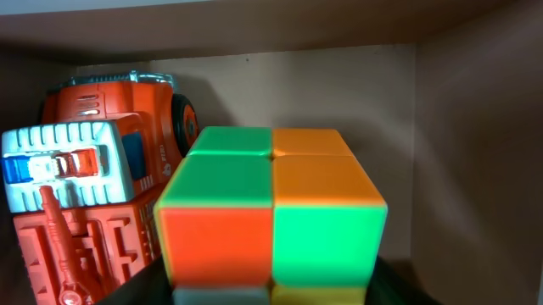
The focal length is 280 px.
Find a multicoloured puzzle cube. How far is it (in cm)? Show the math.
Location: (270, 207)
Edge pixels: (154, 212), (385, 219)
Size in pixels = √((385 − 154)² + (219 − 212)²) = 231 px
Real size ≈ 4.9 cm
Distance from the camera = focal length × real size / size in pixels = 280 × 4.9 / 231 = 5.9 cm
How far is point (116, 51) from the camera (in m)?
0.115
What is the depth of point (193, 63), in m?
0.146
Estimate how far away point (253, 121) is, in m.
0.153
